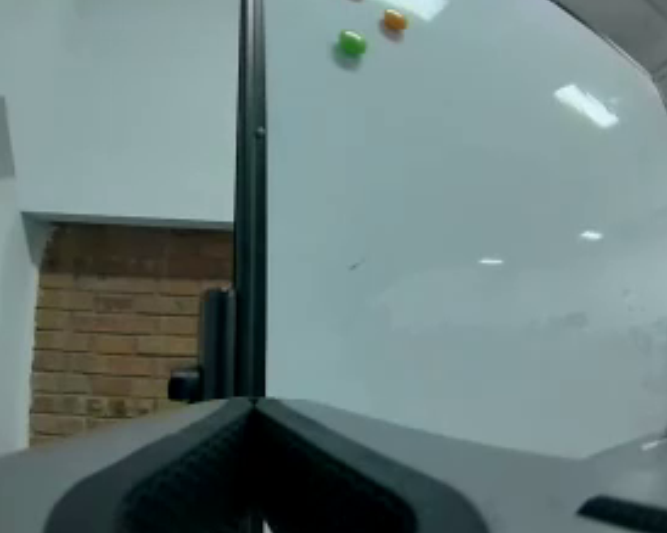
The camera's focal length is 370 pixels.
Say the depth of the spot at (519, 266). Answer in a sentence. The z-distance from the camera to the spot at (519, 266) is 34.1 cm.
The spot at (500, 346) or the spot at (101, 135), which one's closer? Answer in a sentence. In the comparison between the spot at (101, 135) and the spot at (500, 346), the closer to the camera is the spot at (500, 346).
Between the spot at (195, 64) and the spot at (514, 103), what's closest to the camera? Answer in a sentence. Between the spot at (195, 64) and the spot at (514, 103), the one that comes first in depth is the spot at (514, 103).
Is the spot at (288, 6) or the spot at (344, 466) the nearer one? Answer in a sentence. Looking at the spot at (288, 6) and the spot at (344, 466), the camera sits closer to the spot at (344, 466).
